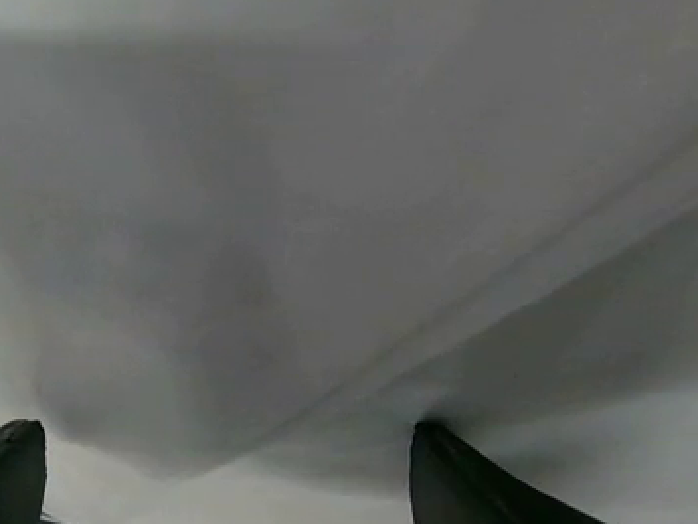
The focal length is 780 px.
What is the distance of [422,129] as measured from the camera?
0.09m

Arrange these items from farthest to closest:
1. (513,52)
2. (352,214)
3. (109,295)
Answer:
(109,295), (352,214), (513,52)

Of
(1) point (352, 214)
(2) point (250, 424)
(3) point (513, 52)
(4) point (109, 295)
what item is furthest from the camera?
(2) point (250, 424)

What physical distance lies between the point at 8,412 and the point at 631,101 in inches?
5.87

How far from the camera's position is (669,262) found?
100 millimetres

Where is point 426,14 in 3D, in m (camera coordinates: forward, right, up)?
(0.079, 0.007, 0.023)

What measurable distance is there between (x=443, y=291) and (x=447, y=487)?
1.24 inches

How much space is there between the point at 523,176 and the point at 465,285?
0.02 meters

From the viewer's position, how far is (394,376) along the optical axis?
13.1 centimetres

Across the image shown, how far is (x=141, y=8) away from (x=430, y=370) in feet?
0.24

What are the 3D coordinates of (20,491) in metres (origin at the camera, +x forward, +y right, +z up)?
(0.125, -0.056, -0.039)

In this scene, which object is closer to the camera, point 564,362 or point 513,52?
point 513,52

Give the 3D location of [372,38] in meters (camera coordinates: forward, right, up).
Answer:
(0.081, 0.002, 0.022)

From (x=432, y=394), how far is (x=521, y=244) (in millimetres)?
41

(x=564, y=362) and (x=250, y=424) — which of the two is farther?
(x=250, y=424)

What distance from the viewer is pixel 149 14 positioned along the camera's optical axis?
3.25 inches

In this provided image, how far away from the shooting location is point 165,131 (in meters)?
0.10

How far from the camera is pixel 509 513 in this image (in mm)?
96

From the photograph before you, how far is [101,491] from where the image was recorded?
0.20 metres

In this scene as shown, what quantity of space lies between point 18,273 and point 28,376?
0.131ft

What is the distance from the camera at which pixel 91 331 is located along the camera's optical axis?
5.37 inches

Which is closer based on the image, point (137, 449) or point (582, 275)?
point (582, 275)

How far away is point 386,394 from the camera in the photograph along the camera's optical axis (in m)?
0.14
